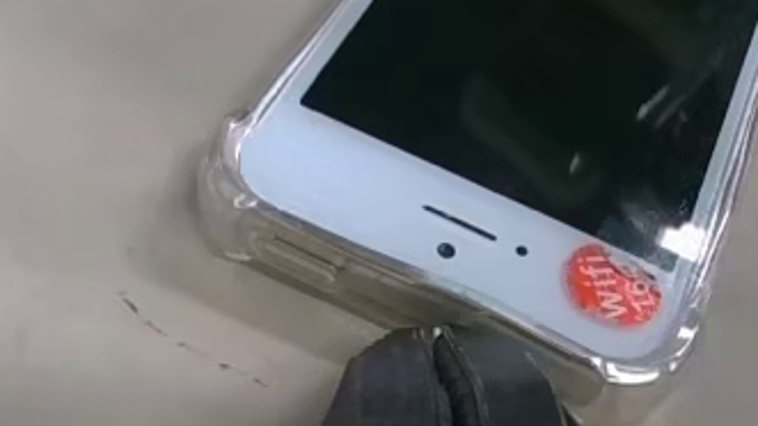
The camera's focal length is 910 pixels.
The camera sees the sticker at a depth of 4 inches.
